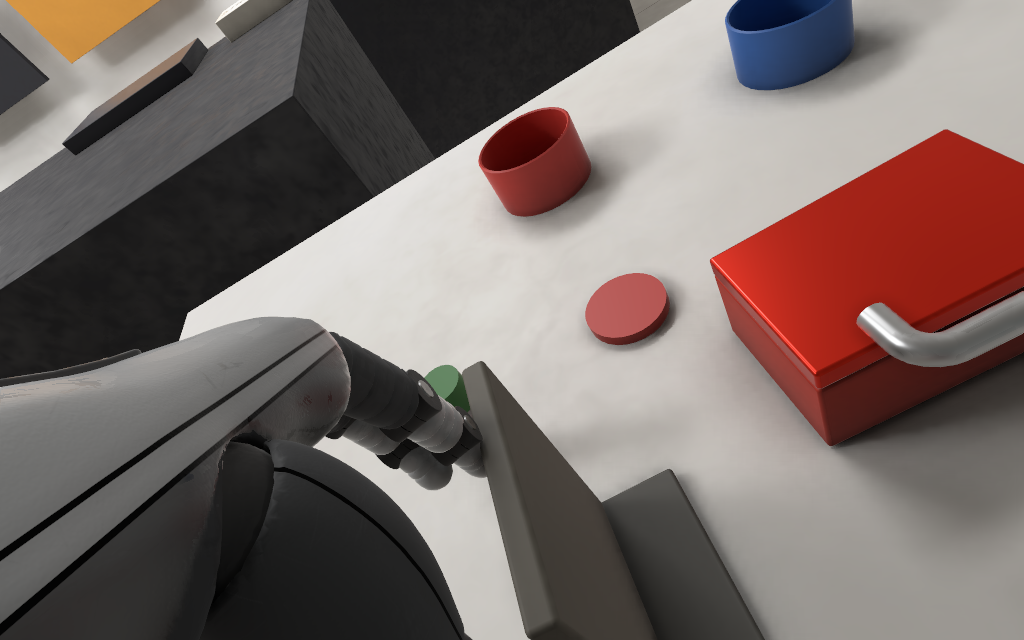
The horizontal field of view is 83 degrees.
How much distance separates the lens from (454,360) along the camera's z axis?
440 millimetres

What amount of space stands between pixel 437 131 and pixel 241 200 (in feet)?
5.126

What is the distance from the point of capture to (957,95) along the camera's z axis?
0.377 metres

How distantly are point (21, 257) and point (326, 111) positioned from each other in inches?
20.61

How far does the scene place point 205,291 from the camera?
2.922 feet

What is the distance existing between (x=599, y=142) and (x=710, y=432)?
328 mm

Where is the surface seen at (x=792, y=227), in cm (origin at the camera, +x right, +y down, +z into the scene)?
(14.1, -4.6, 28.9)

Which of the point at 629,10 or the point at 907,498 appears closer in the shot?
the point at 907,498

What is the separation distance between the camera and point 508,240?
1.669 ft

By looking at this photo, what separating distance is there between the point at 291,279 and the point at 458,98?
1744 millimetres

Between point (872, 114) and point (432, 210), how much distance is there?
1.296 ft

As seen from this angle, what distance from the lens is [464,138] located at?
90.97 inches

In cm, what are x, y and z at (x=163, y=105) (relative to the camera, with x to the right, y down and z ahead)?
(-73.8, -45.4, 122.1)

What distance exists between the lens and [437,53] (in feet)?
6.862

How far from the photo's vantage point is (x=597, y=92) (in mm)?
608

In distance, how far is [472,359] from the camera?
0.431m

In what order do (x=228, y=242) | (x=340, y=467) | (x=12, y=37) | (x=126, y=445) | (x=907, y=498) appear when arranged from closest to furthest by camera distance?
(x=126, y=445) < (x=340, y=467) < (x=907, y=498) < (x=228, y=242) < (x=12, y=37)

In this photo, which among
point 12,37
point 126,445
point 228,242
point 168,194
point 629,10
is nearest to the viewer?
point 126,445

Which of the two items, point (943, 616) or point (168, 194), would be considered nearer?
point (943, 616)

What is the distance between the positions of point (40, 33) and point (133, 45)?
38.5 centimetres

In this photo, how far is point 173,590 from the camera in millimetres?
61

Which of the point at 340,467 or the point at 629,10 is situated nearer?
the point at 340,467

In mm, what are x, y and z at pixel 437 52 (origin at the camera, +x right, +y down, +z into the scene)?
(-270, -969, 2089)
